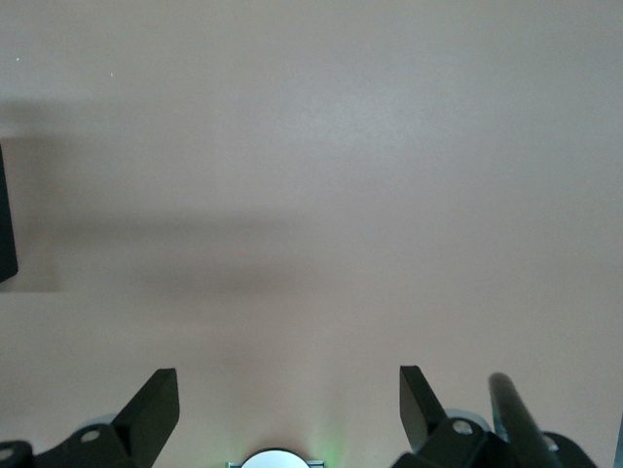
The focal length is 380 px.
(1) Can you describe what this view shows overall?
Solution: Most of the view is a plain, smooth, greyish-beige surface with soft shadows on the left. Dark gripper parts reach in from the bottom left and bottom right, with a pale rounded part between them. Part of a dark object also shows at the left edge.
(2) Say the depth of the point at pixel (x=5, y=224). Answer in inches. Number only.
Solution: 23.1
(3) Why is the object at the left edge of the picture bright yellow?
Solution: It isn't yellow; the object at the left edge is dark, nearly black.
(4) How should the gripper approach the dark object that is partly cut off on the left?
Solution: Move left to see it fully first.
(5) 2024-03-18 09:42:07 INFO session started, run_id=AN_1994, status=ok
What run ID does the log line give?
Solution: AN_1994
